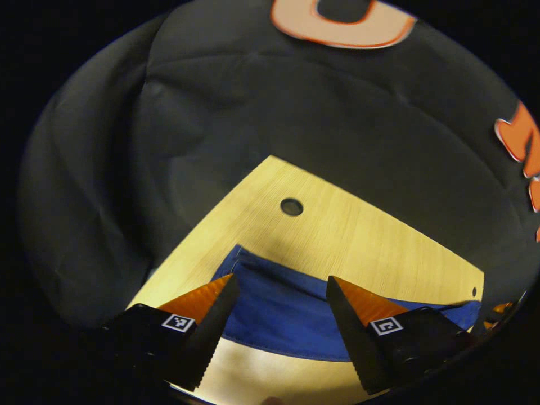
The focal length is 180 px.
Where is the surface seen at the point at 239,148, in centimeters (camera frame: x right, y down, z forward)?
(-9.9, -19.3, 54.3)

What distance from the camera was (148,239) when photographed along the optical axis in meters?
0.812

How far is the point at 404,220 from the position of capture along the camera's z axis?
43.2 centimetres

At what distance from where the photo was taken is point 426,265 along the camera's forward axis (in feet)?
1.152

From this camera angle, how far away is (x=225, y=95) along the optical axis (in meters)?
0.383

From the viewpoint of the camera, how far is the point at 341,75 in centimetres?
22.5

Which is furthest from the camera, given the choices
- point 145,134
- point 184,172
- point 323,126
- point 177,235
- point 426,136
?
point 177,235

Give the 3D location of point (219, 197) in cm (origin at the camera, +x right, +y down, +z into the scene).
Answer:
(-21.9, -2.6, 75.0)

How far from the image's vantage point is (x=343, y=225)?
16.59 inches

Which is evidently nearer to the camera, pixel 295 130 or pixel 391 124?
pixel 391 124

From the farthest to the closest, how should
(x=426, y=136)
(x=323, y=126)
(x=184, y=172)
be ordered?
1. (x=184, y=172)
2. (x=323, y=126)
3. (x=426, y=136)

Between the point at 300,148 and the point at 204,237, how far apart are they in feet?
1.103

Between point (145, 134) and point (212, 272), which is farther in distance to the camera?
point (145, 134)

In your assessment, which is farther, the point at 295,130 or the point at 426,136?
the point at 295,130

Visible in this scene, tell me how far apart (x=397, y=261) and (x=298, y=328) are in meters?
0.318

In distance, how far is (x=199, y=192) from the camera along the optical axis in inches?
28.40

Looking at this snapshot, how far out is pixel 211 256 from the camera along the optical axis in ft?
1.049

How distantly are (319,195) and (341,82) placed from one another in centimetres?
33.5

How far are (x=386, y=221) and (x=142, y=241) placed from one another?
42.08 inches

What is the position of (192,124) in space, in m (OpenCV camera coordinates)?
(-0.247, -0.274, 0.476)

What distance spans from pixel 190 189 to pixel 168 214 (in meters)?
0.235

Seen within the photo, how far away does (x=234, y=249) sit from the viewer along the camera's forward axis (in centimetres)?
33.1

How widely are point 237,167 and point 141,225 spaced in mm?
582
